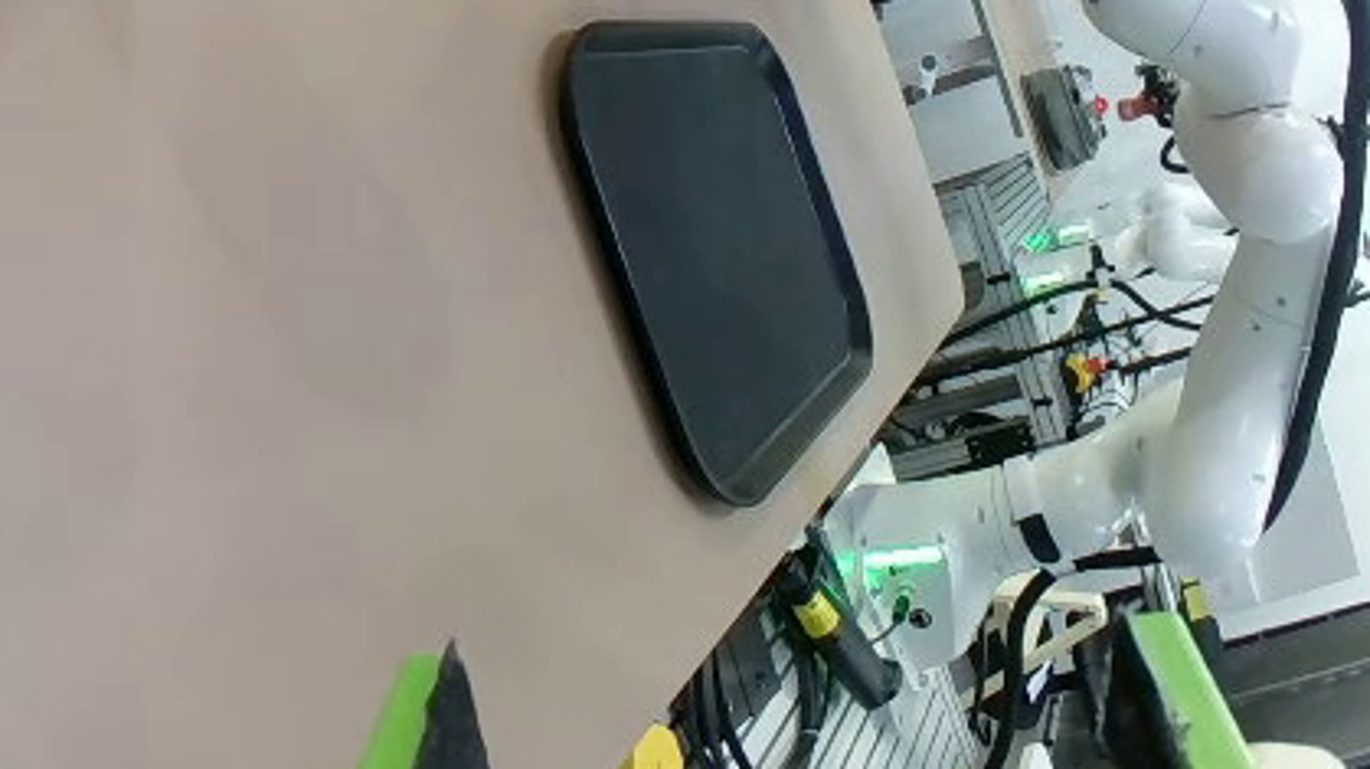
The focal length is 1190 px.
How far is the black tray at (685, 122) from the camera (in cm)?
72.8
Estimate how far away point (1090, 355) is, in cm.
237.9
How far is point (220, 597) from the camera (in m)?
0.288
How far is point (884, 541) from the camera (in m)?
1.021
